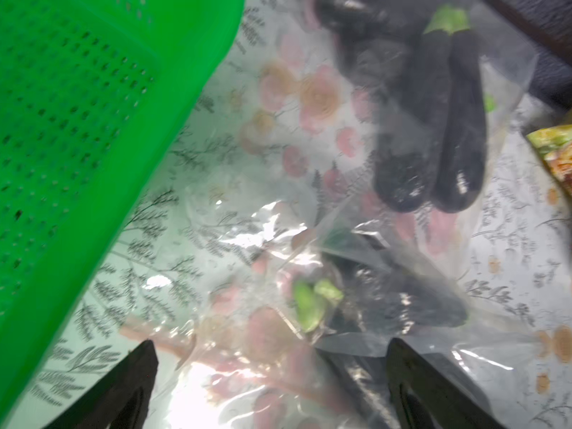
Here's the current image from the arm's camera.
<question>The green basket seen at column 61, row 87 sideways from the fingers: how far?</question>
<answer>Left: 13.6 cm</answer>
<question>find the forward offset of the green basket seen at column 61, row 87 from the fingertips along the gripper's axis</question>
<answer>11.3 cm</answer>
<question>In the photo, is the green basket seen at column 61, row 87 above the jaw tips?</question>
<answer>Yes</answer>
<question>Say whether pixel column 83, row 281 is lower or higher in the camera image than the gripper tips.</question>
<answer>Higher</answer>
